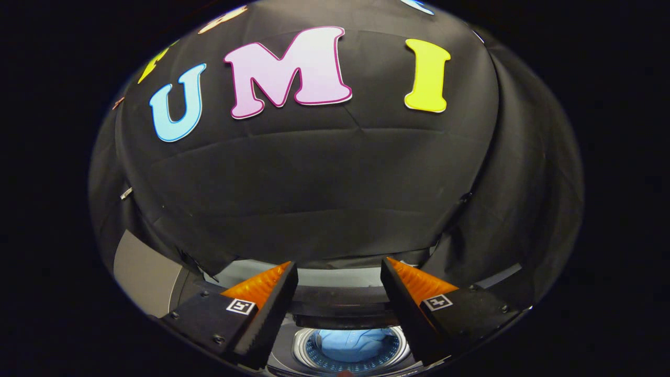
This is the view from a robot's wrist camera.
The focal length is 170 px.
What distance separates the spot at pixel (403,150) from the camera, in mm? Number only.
497
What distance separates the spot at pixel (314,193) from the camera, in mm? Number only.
595
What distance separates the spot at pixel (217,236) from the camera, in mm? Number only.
733
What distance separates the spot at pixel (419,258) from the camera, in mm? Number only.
1038
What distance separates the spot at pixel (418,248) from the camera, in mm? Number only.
921
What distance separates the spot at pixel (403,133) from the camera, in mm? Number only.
460
